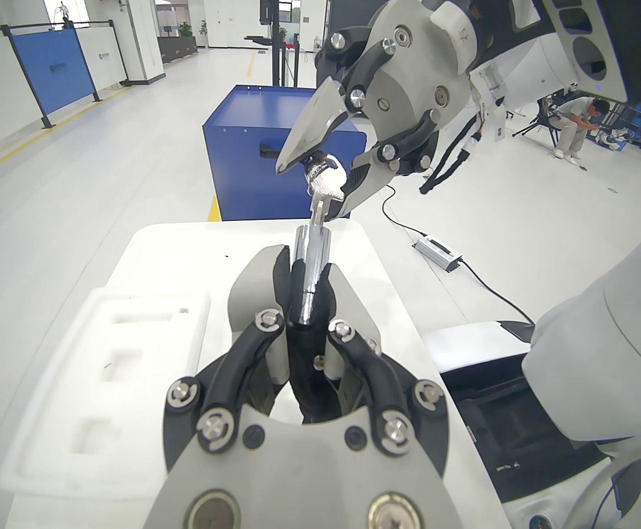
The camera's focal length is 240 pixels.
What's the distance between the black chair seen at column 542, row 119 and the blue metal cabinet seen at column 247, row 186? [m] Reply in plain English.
Straight-line distance, the black chair seen at column 542, row 119 to the blue metal cabinet seen at column 247, row 186: 5.436m.

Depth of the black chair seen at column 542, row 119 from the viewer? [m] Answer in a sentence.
The depth of the black chair seen at column 542, row 119 is 3.566m.

